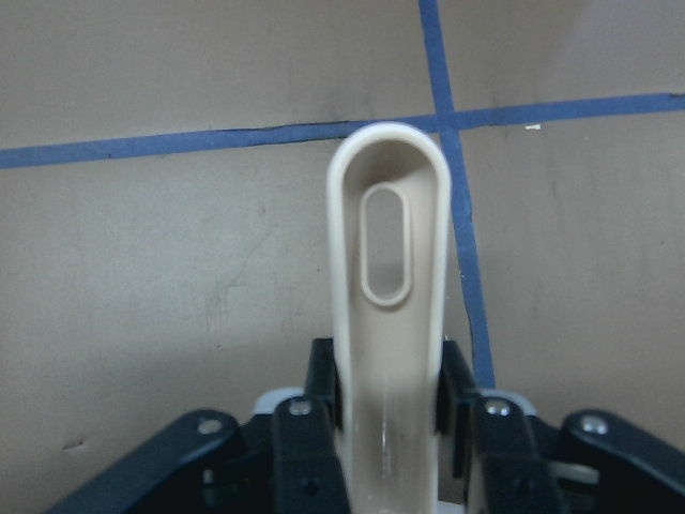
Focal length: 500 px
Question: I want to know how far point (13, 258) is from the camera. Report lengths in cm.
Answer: 24.7 cm.

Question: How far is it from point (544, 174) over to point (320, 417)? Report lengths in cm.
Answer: 20.7 cm.

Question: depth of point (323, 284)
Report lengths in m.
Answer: 0.249 m.

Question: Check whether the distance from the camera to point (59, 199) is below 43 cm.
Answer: Yes.

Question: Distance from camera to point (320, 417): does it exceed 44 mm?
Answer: Yes.

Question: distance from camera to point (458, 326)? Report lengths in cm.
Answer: 24.6 cm.

